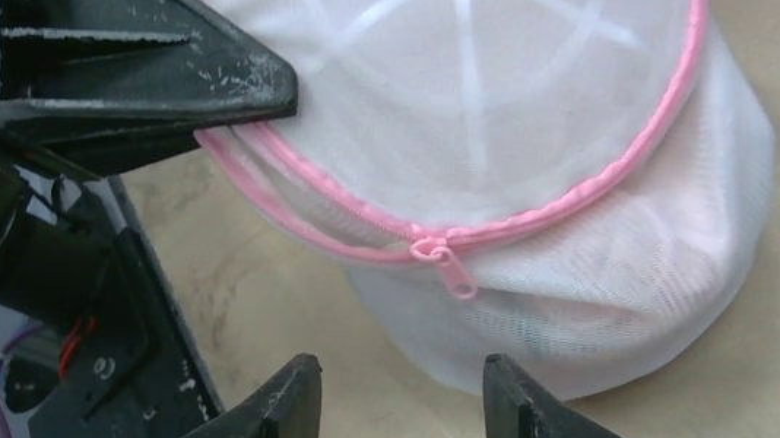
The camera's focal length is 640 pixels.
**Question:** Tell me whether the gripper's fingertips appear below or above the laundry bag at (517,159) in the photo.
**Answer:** The gripper's fingertips appear below the laundry bag at (517,159) in the photo.

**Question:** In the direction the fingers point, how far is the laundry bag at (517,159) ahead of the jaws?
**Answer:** About 6 centimetres, forward only.

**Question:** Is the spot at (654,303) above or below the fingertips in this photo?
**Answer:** In the photo, the spot at (654,303) is above the fingertips.

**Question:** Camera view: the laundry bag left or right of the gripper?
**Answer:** Right, no doubt.

